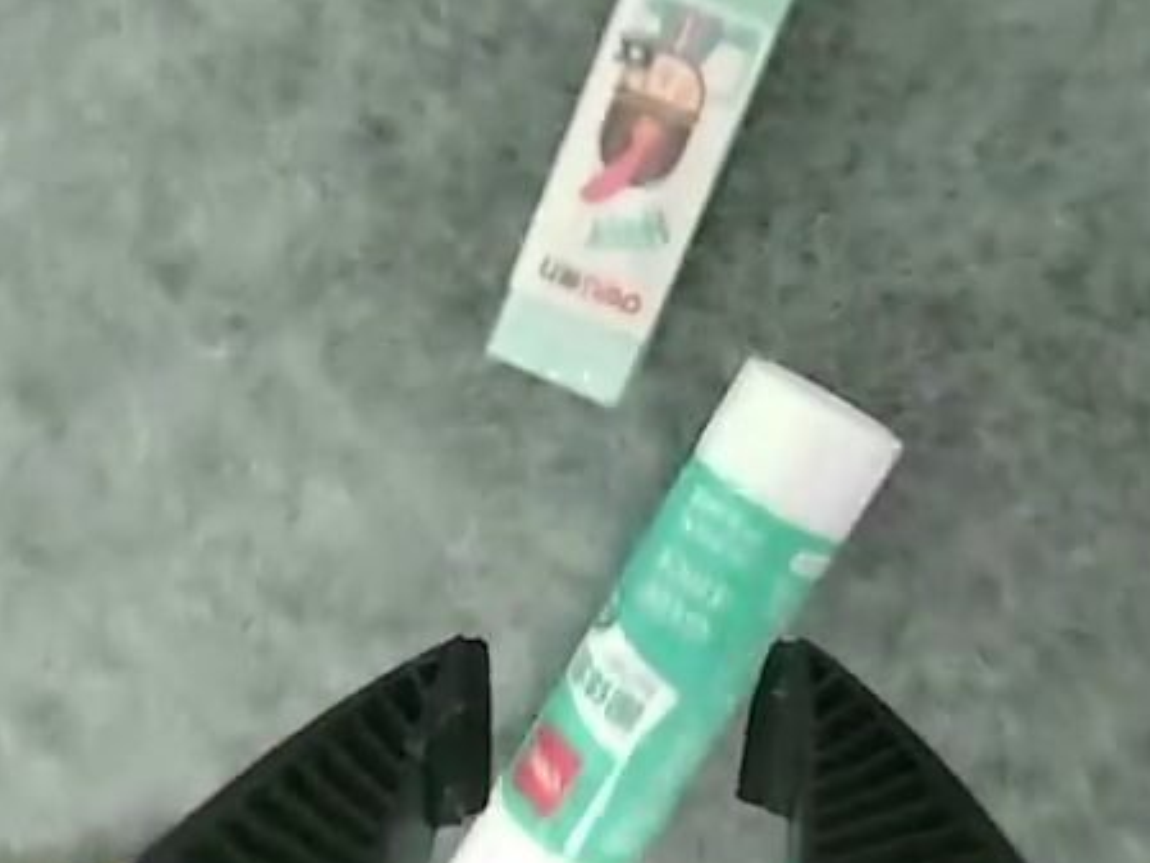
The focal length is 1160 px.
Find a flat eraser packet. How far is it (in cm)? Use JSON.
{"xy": [664, 121], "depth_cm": 12.4}
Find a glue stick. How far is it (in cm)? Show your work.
Position in the image: (695, 618)
Endpoints: (577, 649), (718, 733)
Size in pixels = sqrt((718 - 577)^2 + (733 - 649)^2) = 164 px
Real size ≈ 1.9 cm
Depth = focal length * real size / size in pixels = 1160 * 1.9 / 164 = 13.4 cm
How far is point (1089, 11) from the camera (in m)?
0.123
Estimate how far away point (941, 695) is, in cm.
14.3
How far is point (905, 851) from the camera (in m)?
0.096
